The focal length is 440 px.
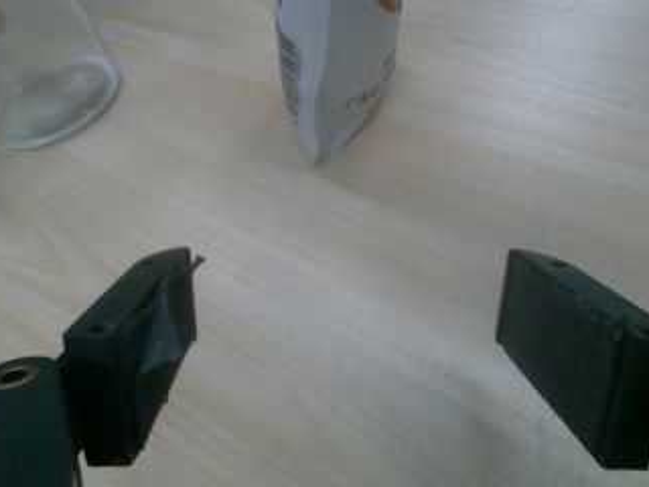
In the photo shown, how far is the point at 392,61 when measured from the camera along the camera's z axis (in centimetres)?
17.8

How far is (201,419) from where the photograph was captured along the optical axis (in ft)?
0.446

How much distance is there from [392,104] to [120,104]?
0.473ft

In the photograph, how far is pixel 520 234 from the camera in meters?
0.158

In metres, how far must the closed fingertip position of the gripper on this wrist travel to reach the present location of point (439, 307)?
0.050

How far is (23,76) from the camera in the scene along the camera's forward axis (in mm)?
191

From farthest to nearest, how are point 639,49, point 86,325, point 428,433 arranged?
1. point 639,49
2. point 428,433
3. point 86,325

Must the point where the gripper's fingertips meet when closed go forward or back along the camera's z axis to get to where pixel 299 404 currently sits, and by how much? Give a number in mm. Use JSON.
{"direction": "forward", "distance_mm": 22}

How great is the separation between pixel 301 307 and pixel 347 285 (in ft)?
0.059

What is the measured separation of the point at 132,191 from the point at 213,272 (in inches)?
2.50

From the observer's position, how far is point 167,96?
0.230m

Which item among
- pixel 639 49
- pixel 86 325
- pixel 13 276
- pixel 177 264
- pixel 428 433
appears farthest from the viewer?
pixel 639 49

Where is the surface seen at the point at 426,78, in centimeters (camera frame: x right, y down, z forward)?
(4.8, -7.8, 21.0)

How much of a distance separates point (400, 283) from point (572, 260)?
5.7cm

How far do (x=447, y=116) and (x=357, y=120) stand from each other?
4.1cm

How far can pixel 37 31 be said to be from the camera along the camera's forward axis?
185mm

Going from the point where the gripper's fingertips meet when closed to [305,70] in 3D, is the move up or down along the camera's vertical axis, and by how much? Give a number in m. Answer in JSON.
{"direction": "up", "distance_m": 0.070}

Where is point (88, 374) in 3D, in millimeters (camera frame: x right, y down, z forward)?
(-34, 19, 62)

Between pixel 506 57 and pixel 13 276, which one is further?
pixel 506 57

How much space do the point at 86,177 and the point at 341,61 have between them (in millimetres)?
132

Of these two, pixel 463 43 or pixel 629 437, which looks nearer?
pixel 629 437

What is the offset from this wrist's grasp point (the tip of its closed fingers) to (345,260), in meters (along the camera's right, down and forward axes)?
(0.004, 0.000, 0.048)

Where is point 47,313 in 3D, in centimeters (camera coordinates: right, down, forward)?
(-10.7, 2.7, 16.5)

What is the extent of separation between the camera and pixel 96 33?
22.0 cm

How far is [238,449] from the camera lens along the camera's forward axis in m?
0.130

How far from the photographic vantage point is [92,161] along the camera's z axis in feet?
0.688
